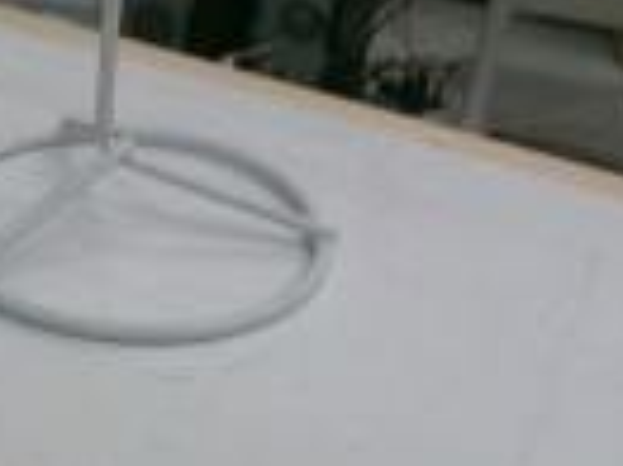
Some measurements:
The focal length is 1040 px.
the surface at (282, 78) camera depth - 1.9 m
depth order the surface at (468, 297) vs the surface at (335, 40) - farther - The surface at (335, 40)
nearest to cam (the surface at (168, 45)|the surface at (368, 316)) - The surface at (368, 316)
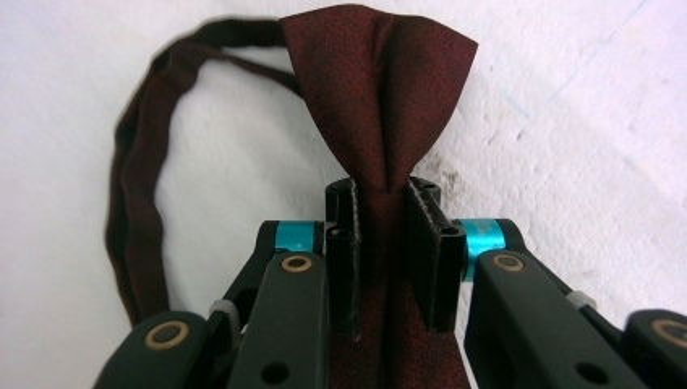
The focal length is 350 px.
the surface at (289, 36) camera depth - 0.1 m
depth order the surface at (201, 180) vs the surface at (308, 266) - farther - The surface at (201, 180)
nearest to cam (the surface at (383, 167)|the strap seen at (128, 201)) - The surface at (383, 167)
